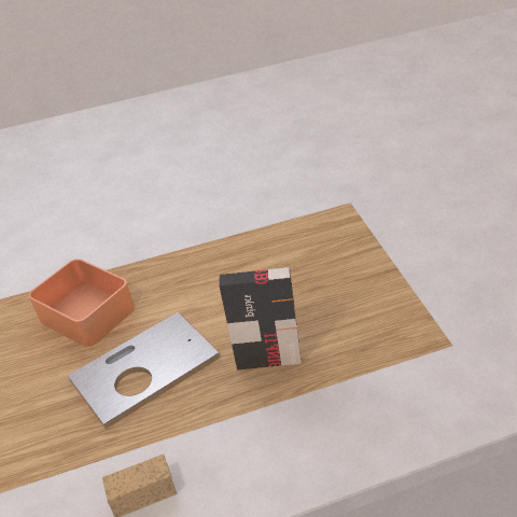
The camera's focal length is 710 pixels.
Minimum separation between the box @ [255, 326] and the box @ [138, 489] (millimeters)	156 mm
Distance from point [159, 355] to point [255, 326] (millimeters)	149 mm
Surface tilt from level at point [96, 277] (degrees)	90°
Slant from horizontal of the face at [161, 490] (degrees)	90°
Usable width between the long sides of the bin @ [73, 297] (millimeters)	88 mm
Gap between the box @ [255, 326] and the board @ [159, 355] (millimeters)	22 mm
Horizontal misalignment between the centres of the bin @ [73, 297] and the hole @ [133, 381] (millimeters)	166 mm
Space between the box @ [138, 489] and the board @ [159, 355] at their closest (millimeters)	90 mm
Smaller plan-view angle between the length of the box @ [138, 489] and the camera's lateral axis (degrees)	20°
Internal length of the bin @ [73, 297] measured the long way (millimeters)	105 mm
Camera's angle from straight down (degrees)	51°
